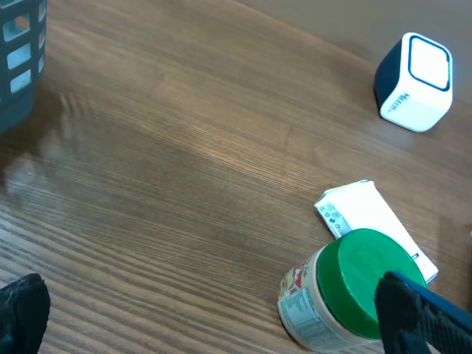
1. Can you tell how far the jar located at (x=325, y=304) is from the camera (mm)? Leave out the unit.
199
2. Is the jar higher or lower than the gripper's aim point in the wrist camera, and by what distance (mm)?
87 down
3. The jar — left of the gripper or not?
no
